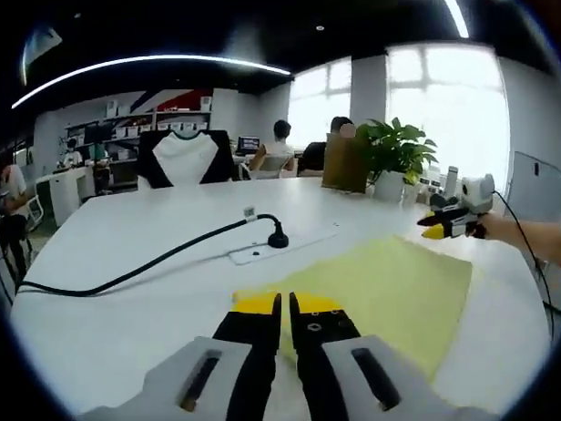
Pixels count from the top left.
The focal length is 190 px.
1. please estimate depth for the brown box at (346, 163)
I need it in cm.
~81.5 cm
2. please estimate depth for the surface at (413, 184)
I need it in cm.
~67.7 cm
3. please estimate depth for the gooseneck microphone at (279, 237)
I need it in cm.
~32.6 cm
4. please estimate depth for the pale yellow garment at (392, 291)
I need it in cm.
~21.0 cm
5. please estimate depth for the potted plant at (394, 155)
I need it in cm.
~66.0 cm
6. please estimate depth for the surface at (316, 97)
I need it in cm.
~318.7 cm
